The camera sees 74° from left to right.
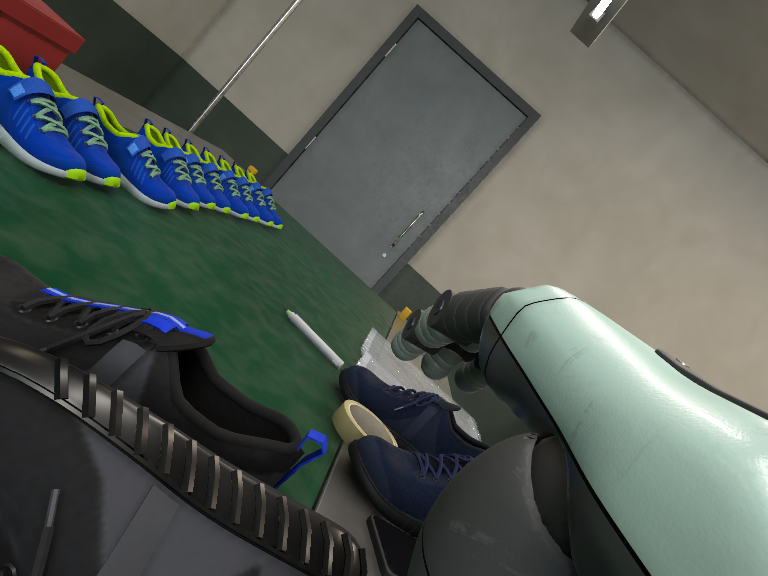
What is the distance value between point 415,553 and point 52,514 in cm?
15.5

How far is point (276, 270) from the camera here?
3.600 feet

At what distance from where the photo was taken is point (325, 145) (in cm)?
321.6

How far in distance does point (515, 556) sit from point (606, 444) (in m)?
0.026

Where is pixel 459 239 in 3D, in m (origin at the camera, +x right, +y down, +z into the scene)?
(0.478, -0.307, 3.227)

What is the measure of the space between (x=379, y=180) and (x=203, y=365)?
296.3 centimetres

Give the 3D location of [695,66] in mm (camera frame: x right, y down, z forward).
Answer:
(1742, -1239, 2849)

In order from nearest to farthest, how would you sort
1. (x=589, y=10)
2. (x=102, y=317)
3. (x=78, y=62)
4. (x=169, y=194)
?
(x=102, y=317) < (x=169, y=194) < (x=589, y=10) < (x=78, y=62)

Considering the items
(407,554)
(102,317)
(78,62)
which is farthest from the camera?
(78,62)

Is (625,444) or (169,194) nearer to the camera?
(625,444)

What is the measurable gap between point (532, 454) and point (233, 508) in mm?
175

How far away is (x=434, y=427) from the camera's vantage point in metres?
0.707

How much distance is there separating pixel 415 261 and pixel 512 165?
0.848 metres

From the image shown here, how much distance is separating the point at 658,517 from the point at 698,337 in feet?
11.952

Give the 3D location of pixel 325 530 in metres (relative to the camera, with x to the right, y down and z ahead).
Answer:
(-0.028, 0.118, 0.248)

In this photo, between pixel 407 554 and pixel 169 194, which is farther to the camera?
pixel 169 194

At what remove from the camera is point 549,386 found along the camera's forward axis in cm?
10.1

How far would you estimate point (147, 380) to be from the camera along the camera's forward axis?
28.5 centimetres

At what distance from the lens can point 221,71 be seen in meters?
3.270

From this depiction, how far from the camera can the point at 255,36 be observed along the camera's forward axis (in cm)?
324.1

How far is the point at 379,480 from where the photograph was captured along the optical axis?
53.2cm

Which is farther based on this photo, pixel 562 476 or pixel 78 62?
pixel 78 62

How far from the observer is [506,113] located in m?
3.125
